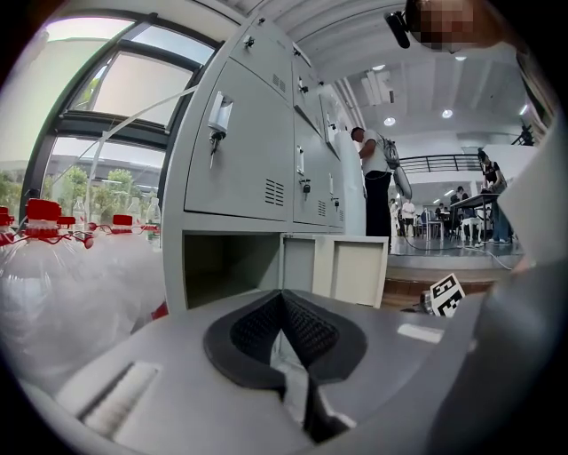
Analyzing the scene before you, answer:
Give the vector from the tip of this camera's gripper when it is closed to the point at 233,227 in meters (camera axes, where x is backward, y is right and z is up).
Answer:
(-0.146, -0.104, 0.051)

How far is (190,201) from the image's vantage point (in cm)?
19.2

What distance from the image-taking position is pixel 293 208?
15.92 inches

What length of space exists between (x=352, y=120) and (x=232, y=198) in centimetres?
667.1

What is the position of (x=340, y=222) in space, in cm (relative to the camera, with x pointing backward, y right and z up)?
(-76.3, 34.3, 1.9)

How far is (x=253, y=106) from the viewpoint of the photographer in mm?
280

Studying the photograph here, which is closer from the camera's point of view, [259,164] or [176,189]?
[176,189]

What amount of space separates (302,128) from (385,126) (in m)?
7.745

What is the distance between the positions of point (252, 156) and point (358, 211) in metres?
0.893

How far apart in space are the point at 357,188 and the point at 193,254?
1.094 metres

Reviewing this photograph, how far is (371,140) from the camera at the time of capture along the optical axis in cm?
132.1

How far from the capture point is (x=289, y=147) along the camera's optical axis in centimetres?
39.5

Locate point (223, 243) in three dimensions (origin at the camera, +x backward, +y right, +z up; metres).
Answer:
(-0.615, -0.288, -0.083)

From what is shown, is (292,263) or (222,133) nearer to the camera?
(222,133)

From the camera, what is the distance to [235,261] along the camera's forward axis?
1.768 feet

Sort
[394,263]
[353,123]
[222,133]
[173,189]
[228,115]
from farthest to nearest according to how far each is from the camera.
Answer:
[353,123] > [394,263] > [228,115] > [222,133] > [173,189]

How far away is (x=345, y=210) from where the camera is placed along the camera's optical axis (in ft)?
2.809

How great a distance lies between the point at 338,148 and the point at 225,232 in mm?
918

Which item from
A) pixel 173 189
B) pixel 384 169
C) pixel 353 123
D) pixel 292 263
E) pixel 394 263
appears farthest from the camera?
pixel 353 123

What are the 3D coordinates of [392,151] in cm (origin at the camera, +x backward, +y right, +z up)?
(-130.6, 141.0, 95.5)

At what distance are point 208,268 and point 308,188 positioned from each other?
557 millimetres

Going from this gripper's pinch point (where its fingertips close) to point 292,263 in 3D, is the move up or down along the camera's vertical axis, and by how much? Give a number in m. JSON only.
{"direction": "down", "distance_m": 0.058}

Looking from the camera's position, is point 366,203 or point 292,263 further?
point 366,203

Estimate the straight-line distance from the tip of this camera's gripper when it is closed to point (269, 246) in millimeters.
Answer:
324

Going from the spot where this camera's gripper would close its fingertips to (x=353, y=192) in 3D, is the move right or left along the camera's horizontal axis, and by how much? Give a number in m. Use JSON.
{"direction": "right", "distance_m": 0.477}

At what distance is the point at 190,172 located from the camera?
0.621 feet

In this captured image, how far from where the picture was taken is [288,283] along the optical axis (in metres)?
0.387
